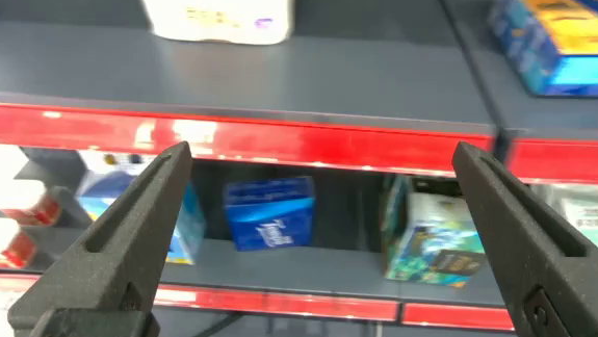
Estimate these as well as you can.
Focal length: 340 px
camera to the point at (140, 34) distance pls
The point at (140, 34) sits about 0.406 m away.

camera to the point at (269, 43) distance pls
Looks like 0.380 m.

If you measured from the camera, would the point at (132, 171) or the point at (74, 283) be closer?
Should be the point at (74, 283).

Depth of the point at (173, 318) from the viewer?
0.991 m.

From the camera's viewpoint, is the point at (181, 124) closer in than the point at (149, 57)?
Yes

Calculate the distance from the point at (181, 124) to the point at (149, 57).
It comes to 0.120 m.

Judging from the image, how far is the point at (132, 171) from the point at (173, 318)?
They're about 0.637 m apart.

